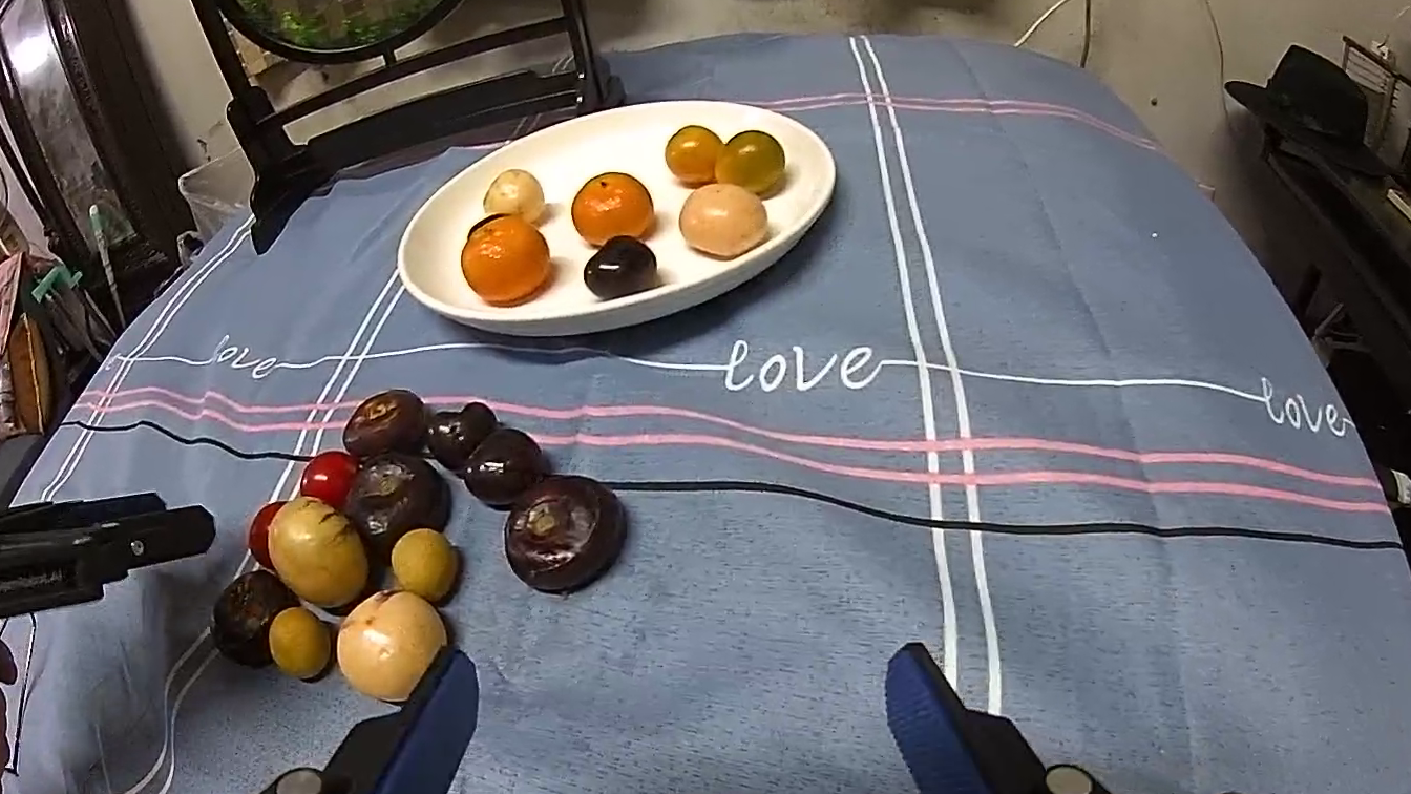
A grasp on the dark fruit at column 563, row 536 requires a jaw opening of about 4.3 cm.
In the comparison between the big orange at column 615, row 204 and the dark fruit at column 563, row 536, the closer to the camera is the dark fruit.
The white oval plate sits 41.0 cm from the camera.
